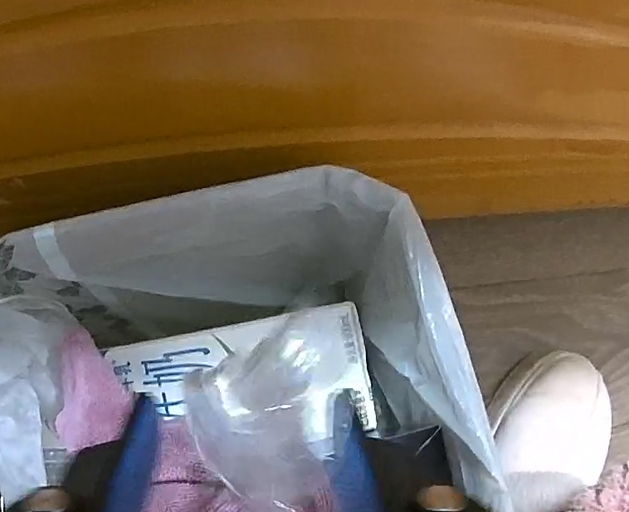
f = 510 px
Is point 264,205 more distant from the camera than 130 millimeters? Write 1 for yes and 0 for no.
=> 1
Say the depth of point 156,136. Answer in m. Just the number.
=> 0.201
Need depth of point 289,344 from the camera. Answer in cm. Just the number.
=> 26.5
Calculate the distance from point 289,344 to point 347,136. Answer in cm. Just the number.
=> 11.0
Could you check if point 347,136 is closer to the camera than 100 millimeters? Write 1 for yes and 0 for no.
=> 0
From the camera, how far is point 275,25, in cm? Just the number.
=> 15.4
